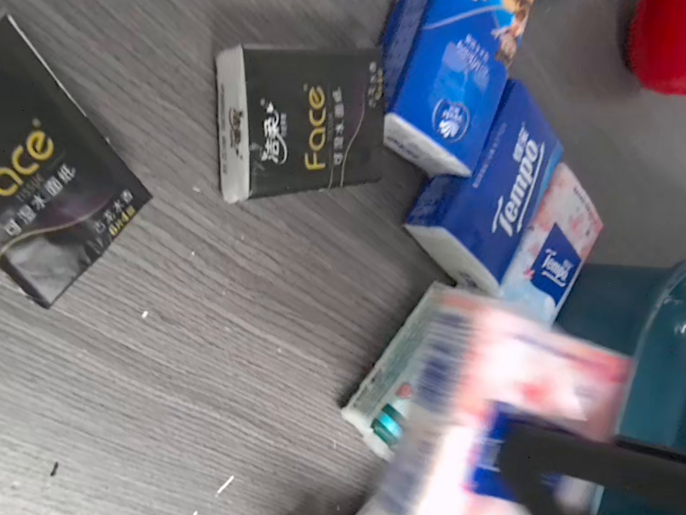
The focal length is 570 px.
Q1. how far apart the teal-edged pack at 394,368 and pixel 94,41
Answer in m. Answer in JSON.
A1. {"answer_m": 0.176}

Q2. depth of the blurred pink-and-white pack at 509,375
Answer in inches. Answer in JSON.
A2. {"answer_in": 6.9}

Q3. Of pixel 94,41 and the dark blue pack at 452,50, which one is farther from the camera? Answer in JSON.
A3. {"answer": "dark blue pack at 452,50"}

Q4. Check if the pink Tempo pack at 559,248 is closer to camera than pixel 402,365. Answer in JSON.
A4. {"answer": false}

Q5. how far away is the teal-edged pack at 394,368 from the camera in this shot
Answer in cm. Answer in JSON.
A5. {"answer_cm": 26.6}

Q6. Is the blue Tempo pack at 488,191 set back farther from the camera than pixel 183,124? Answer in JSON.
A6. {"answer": true}

